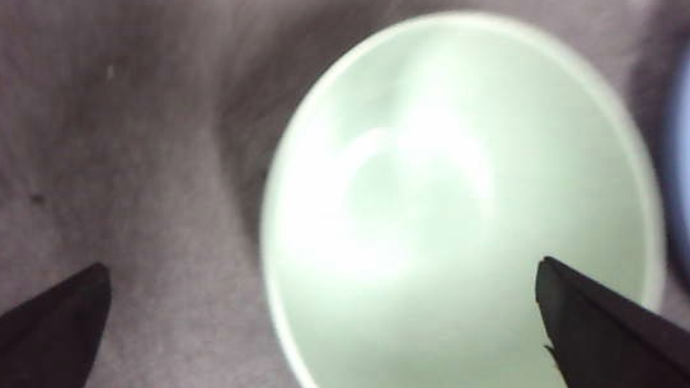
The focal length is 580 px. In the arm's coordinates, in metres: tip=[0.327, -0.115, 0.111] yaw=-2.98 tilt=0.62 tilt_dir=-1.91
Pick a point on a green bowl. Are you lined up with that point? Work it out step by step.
Green bowl: at (459, 153)
Where the gripper would land if it went straight down: (249, 263)
Offset right in the picture: about 0.087 m
Offset up in the picture: about 0.045 m
Picture right, in the arm's axes = (cos(yaw), sin(yaw)) = (cos(-2.98), sin(-2.98)) = (-0.987, -0.161)
Picture up, in the arm's axes = (-sin(yaw), cos(yaw)) = (0.161, -0.987)
Move = offset right * picture right + offset up * picture up = 0.087 * (-0.987, -0.161) + 0.045 * (0.161, -0.987) = (-0.079, -0.058) m
Target = tip + move = (0.327, -0.115) + (-0.079, -0.058) = (0.248, -0.173) m
Distance to move = sqrt((-0.079)^2 + (-0.058)^2) = 0.098 m
Lined up (within 0.02 m)? 0.098 >= 0.02, so no
